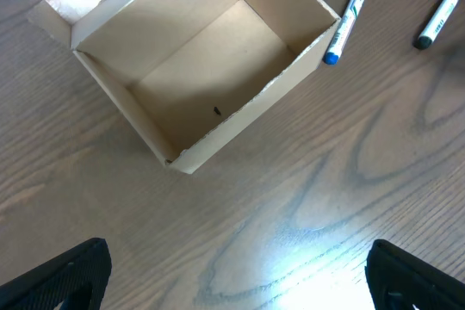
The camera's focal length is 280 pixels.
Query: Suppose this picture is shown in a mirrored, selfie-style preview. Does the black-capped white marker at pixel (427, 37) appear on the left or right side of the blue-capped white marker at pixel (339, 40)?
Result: Left.
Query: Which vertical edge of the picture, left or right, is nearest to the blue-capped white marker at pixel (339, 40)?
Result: Right.
